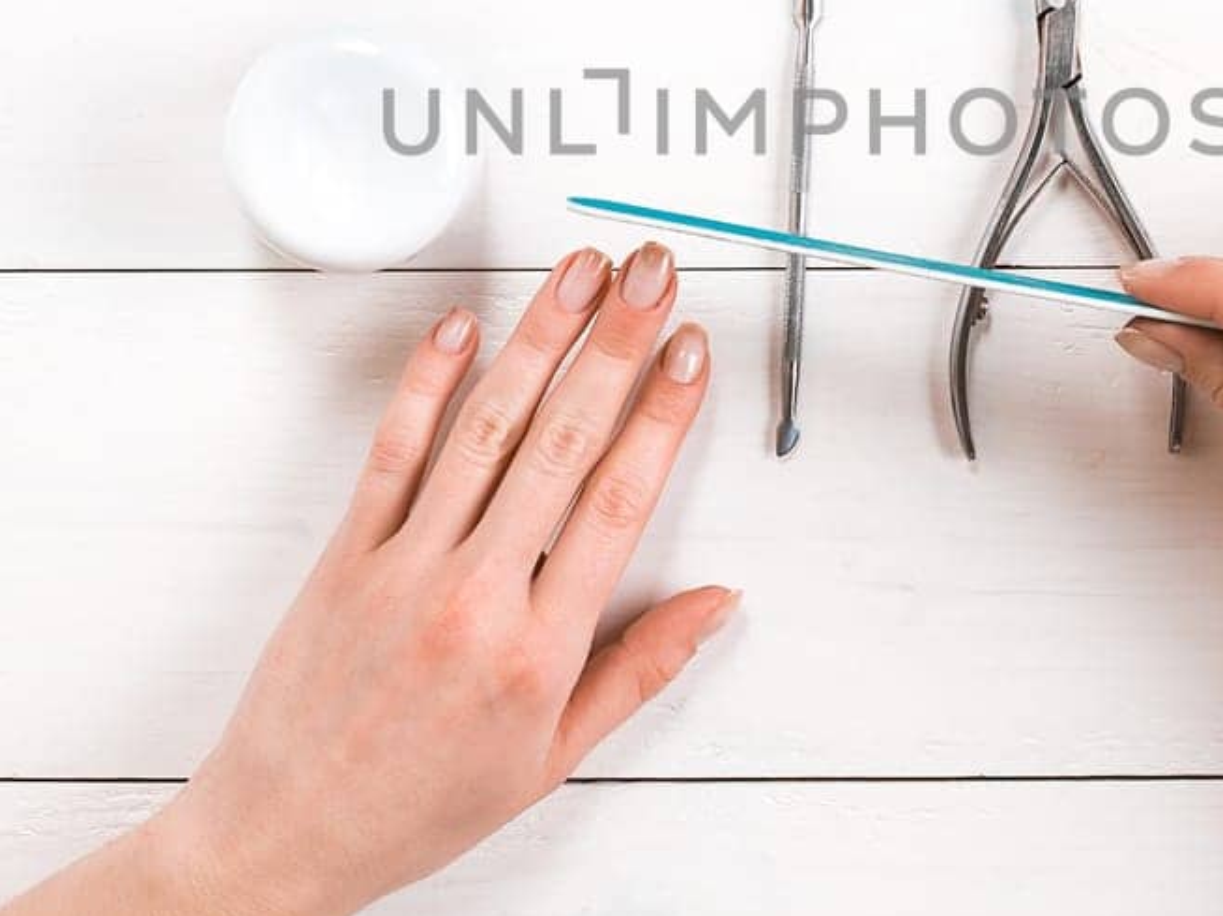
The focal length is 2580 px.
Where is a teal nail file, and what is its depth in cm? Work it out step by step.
Position in the image: (879, 262)
Endpoints: (567, 202), (1208, 322)
Span in the image = √((1208 − 567)² + (322 − 202)²) = 652 px
Physical span ≈ 13.7 cm
Depth = focal length × physical span ÷ span in the image = 2580 × 13.7 ÷ 652 = 54.2 cm
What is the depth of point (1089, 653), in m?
0.622
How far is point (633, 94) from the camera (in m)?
0.623
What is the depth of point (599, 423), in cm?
59.0
